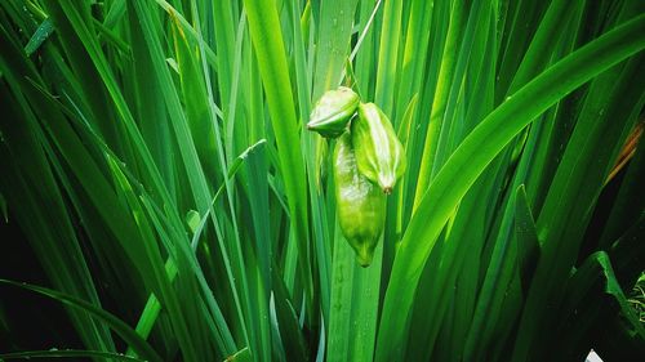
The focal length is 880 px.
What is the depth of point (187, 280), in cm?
46.5
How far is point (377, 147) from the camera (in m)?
0.351
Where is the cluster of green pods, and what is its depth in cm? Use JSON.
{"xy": [360, 165], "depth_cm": 35.2}
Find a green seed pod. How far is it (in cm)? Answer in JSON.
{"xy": [357, 204], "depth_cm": 35.0}
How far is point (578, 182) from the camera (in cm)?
41.8
